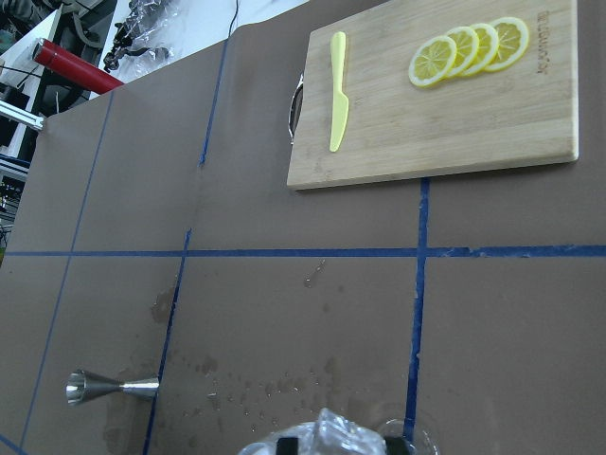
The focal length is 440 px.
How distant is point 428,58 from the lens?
487mm

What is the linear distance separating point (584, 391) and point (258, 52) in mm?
639

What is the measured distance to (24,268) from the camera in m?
1.09

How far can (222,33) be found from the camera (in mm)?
1014

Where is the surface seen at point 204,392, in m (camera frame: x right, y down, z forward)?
(-0.135, 0.226, 0.593)

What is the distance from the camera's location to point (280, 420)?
0.51m

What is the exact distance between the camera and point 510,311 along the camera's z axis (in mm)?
390

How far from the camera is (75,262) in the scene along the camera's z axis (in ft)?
3.05

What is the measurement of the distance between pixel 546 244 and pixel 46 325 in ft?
3.14

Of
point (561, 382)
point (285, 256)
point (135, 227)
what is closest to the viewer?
point (561, 382)

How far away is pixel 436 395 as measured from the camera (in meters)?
0.41

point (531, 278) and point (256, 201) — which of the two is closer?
point (531, 278)

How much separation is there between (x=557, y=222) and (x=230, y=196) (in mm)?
444

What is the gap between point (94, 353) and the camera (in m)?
0.79

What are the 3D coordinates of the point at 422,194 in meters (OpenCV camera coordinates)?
(0.128, -0.034, 0.473)

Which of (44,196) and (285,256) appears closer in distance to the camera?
(285,256)

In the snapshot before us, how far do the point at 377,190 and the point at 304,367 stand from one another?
0.729 ft

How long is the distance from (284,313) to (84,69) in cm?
98.2

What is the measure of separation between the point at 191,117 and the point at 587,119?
2.052ft

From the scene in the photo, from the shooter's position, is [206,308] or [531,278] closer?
[531,278]

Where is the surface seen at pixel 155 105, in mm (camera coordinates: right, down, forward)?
(-304, -247, 897)

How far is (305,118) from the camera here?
1.940 ft

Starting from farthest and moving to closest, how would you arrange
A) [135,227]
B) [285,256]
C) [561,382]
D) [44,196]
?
[44,196] → [135,227] → [285,256] → [561,382]
